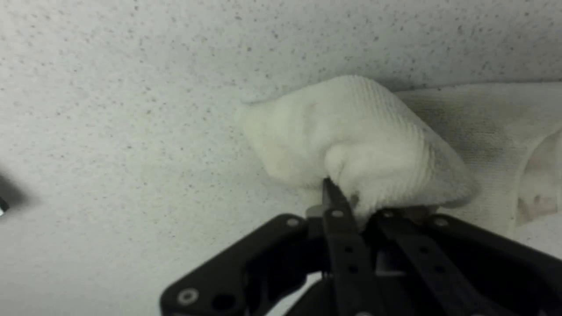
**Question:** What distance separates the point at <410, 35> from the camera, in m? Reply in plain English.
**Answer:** From the lens, the point at <410, 35> is about 0.171 m away.

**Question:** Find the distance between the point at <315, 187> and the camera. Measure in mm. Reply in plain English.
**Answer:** In this image, the depth of the point at <315, 187> is roughly 176 mm.

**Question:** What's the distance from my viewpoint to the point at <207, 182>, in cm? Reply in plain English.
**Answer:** Seen from the camera, the point at <207, 182> lies at a depth of 24.6 cm.

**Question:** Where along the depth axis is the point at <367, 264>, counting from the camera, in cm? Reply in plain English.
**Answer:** The point at <367, 264> lies at roughly 9.1 cm from the camera.

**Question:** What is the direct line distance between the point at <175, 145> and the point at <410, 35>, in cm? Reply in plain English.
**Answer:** The segment joining the point at <175, 145> and the point at <410, 35> has a length of 16.3 cm.

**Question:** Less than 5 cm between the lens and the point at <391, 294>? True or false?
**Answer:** False

